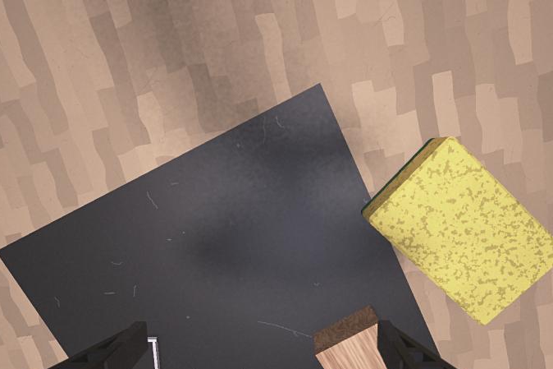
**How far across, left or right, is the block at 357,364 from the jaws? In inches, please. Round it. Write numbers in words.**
right by two inches

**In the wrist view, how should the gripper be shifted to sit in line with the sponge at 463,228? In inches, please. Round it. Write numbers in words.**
right by five inches; up by one inch

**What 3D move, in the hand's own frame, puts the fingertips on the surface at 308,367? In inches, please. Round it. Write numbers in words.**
right by one inch; down by four inches; forward by five inches

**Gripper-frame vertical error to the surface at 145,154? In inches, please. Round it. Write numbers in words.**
up by three inches

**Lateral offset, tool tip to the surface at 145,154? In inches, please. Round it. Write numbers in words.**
left by four inches

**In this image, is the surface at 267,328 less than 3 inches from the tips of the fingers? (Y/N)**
N

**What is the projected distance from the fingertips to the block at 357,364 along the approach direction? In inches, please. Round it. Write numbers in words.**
four inches

